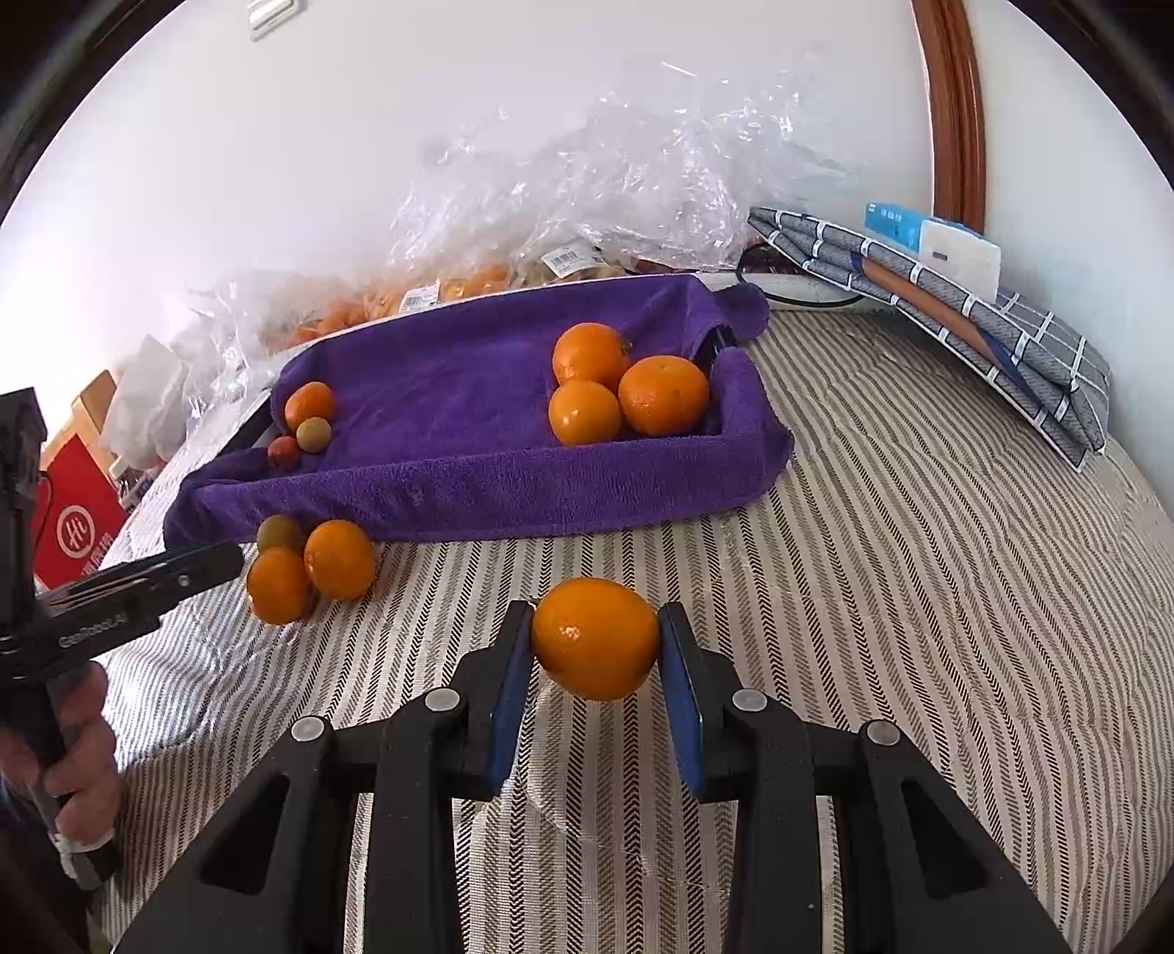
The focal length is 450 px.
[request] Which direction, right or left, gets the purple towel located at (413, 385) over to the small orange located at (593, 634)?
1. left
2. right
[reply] 2.
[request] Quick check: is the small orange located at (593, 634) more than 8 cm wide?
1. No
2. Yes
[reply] 1.
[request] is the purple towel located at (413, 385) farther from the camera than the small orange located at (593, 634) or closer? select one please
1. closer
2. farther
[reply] 2.
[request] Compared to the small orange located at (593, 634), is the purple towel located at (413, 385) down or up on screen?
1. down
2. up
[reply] 2.
